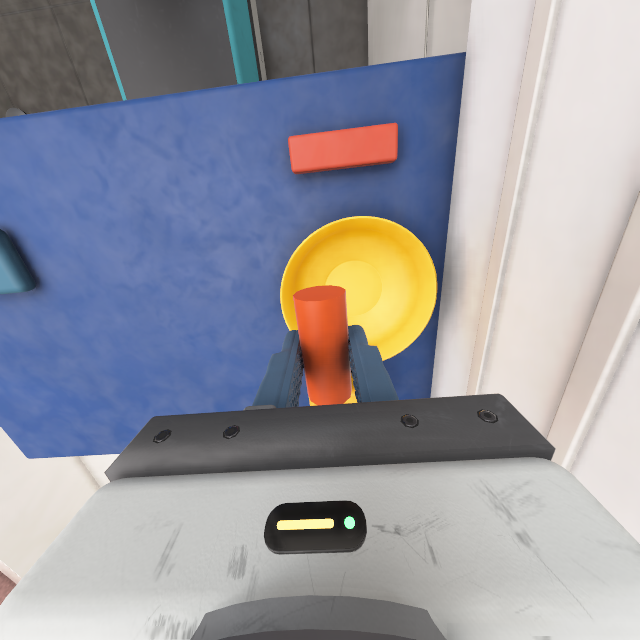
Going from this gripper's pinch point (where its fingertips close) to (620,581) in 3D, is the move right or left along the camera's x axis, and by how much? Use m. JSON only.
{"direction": "right", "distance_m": 0.040}

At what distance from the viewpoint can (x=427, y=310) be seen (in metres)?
0.30

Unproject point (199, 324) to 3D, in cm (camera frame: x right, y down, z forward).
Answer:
(-18.7, 0.7, 37.1)

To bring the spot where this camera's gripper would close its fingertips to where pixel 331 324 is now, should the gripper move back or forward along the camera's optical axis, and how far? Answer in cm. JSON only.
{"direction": "back", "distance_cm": 3.5}

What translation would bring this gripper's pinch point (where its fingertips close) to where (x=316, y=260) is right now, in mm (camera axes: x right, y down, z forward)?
(-8, -92, 149)

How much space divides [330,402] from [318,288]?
0.07 m

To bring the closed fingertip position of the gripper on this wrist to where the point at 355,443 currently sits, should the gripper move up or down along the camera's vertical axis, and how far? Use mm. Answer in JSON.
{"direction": "down", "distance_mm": 18}

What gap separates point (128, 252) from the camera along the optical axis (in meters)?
0.33

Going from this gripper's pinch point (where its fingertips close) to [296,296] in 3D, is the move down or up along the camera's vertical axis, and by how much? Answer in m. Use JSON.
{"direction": "up", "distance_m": 0.027}

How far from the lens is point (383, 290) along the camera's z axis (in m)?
0.34

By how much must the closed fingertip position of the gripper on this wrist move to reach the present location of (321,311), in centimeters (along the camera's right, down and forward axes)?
(-0.3, -1.8, -4.0)

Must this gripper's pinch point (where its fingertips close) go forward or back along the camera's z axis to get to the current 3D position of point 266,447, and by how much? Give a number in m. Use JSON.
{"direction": "back", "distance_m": 0.100}

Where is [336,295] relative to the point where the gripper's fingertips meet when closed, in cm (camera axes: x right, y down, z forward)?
(0.5, -2.7, -3.6)

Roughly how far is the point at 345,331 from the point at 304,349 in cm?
2.6

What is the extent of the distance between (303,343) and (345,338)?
0.02m

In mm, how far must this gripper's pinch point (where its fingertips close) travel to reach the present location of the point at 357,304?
193

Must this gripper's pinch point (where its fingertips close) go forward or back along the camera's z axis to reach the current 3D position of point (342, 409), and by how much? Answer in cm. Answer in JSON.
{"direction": "back", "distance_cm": 9.1}

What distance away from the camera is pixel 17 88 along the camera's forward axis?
0.93 meters

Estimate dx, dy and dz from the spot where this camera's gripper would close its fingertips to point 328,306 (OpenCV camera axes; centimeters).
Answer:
(0.1, -2.1, -3.9)

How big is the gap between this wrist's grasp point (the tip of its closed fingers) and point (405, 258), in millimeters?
197
